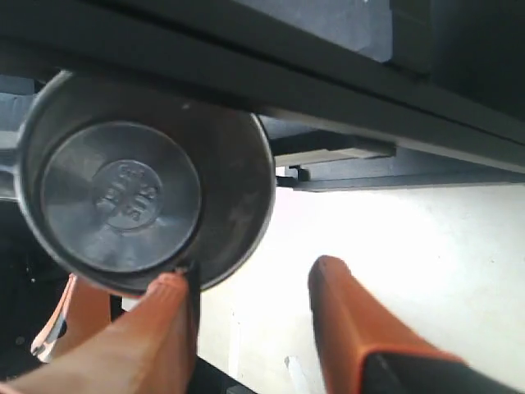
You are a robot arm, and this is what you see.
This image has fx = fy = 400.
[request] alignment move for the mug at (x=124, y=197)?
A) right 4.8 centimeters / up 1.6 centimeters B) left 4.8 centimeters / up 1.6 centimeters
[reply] B) left 4.8 centimeters / up 1.6 centimeters
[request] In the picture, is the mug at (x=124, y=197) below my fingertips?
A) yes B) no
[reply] B) no
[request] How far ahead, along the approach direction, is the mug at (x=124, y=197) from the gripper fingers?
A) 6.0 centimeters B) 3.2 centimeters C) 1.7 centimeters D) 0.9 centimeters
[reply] B) 3.2 centimeters
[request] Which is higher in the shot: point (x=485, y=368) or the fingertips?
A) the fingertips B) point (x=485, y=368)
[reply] A) the fingertips
